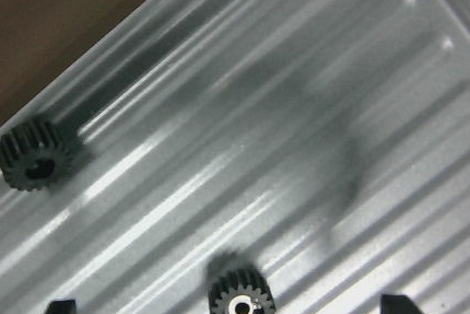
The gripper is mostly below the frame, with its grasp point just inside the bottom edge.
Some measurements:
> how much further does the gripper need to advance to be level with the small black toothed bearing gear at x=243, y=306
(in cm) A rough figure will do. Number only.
1
